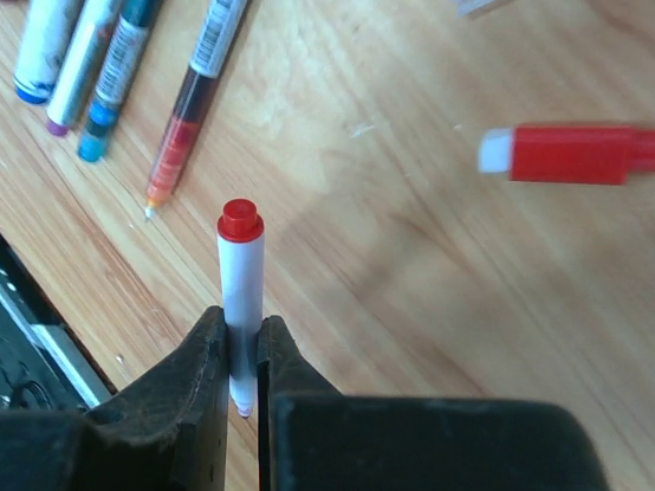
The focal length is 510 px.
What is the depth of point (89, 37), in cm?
17.6
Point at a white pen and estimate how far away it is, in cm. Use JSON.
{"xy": [240, 223], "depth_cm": 10.4}
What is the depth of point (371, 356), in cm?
17.3
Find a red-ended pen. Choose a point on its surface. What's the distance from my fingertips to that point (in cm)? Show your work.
Where the fingertips would meet: at (245, 322), depth ≈ 14.9 cm
Red-ended pen: at (551, 154), depth ≈ 11.3 cm
Forward = object depth - fingertip depth = 11.3 - 14.9 = -3.6 cm
Right of the fingertips ≈ 7.0 cm
Down from the fingertips ≈ -4.2 cm
Straight-line distance = √(forward² + right² + down²) = √((-3.6)² + 7.0² + (-4.2)²) = 8.9 cm
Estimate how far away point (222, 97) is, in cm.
16.7
